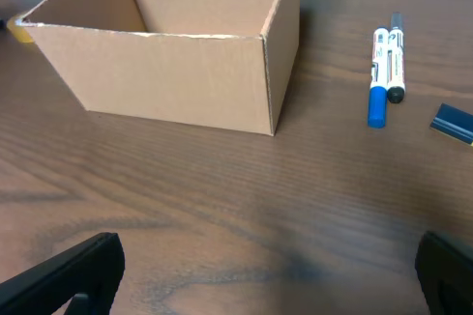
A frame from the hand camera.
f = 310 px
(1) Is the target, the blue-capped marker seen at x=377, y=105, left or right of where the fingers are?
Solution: right
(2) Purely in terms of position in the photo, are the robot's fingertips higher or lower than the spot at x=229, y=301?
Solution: higher
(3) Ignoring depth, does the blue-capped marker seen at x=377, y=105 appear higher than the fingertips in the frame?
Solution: yes
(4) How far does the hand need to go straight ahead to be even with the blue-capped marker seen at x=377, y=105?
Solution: approx. 0.185 m
